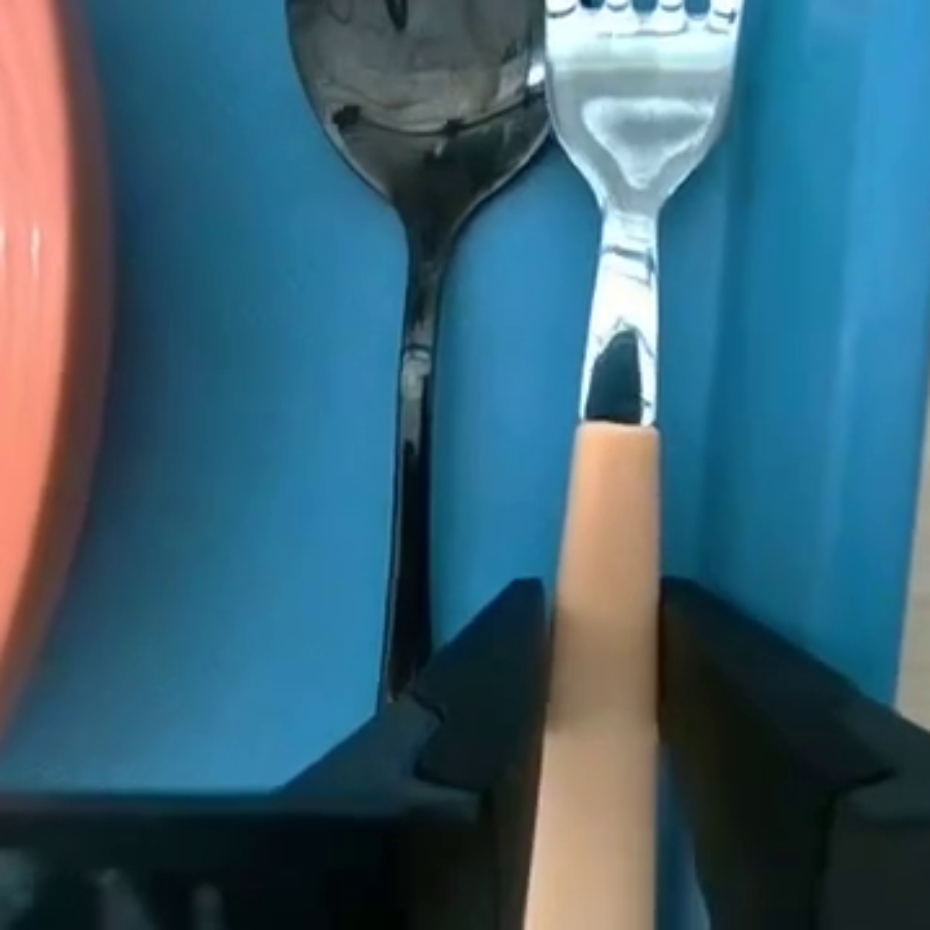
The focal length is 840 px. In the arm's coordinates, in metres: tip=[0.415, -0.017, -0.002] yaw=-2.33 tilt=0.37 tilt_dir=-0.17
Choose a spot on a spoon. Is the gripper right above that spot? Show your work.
Spoon: pixel (417, 65)
Going straight down, the gripper lands at: (610, 609)
Offset right in the picture ≈ -0.026 m
Offset up in the picture ≈ 0.071 m
Picture right, in the arm's axes = (cos(yaw), sin(yaw)) = (cos(-2.33), sin(-2.33)) = (-0.688, -0.725)
Picture up, in the arm's axes = (-sin(yaw), cos(yaw)) = (0.725, -0.688)
Move = offset right × picture right + offset up × picture up = -0.026 × (-0.688, -0.725) + 0.071 × (0.725, -0.688) = (0.069, -0.030) m
New position = tip + move = (0.415, -0.017) + (0.069, -0.030) = (0.484, -0.047) m
Distance to move = √(0.069² + (-0.030)²) = 0.075 m
Lined up (within 0.02 m)? 0.075 ≥ 0.02, so no
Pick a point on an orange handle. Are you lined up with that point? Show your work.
Orange handle: pixel (595, 804)
Going straight down, the gripper lands at: (610, 609)
Offset right in the picture ≈ 0.002 m
Offset up in the picture ≈ -0.019 m
Picture right, in the arm's axes = (cos(yaw), sin(yaw)) = (cos(-2.33), sin(-2.33)) = (-0.688, -0.725)
Picture up, in the arm's axes = (-sin(yaw), cos(yaw)) = (0.725, -0.688)
Move = offset right × picture right + offset up × picture up = 0.002 × (-0.688, -0.725) + (-0.019) × (0.725, -0.688) = (-0.015, 0.012) m
New position = tip + move = (0.415, -0.017) + (-0.015, 0.012) = (0.400, -0.005) m
Distance to move = √((-0.015)² + 0.012²) = 0.019 m
Lined up (within 0.02 m)? 0.019 < 0.02, so yes
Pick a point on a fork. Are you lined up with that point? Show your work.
Fork: pixel (641, 65)
Going straight down, the gripper lands at: (610, 609)
Offset right in the picture ≈ 0.005 m
Offset up in the picture ≈ 0.066 m
Picture right, in the arm's axes = (cos(yaw), sin(yaw)) = (cos(-2.33), sin(-2.33)) = (-0.688, -0.725)
Picture up, in the arm's axes = (-sin(yaw), cos(yaw)) = (0.725, -0.688)
Move = offset right × picture right + offset up × picture up = 0.005 × (-0.688, -0.725) + 0.066 × (0.725, -0.688) = (0.044, -0.049) m
New position = tip + move = (0.415, -0.017) + (0.044, -0.049) = (0.459, -0.066) m
Distance to move = √(0.044² + (-0.049)²) = 0.066 m
Lined up (within 0.02 m)? 0.066 ≥ 0.02, so no
